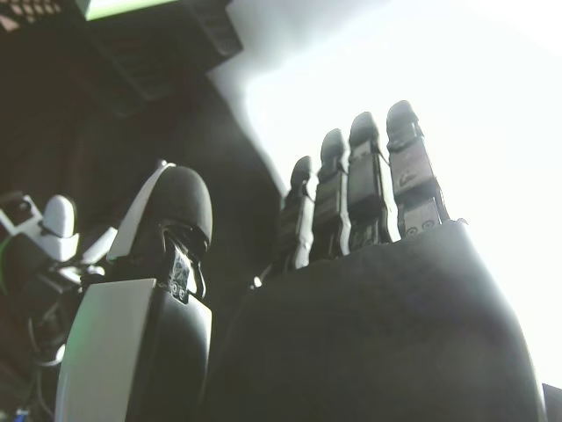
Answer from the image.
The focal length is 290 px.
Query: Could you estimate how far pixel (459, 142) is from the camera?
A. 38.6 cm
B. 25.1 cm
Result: A. 38.6 cm
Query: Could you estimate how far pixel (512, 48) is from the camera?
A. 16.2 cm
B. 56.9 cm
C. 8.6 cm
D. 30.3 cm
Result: D. 30.3 cm
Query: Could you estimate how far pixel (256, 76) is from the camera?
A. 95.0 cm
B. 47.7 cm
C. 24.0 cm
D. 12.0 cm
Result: B. 47.7 cm
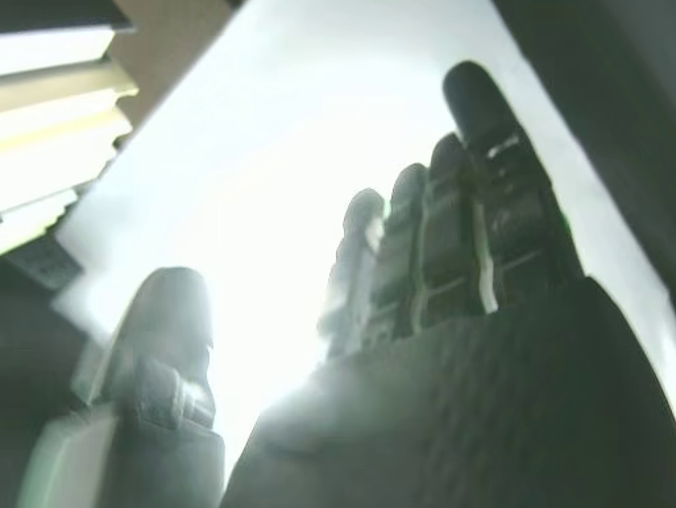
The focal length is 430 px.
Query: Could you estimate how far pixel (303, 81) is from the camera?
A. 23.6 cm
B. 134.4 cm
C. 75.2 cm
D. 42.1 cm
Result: D. 42.1 cm
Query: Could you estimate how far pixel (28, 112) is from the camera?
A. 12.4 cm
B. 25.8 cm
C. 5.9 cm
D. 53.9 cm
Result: B. 25.8 cm
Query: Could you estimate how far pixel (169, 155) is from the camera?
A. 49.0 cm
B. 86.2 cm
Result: A. 49.0 cm
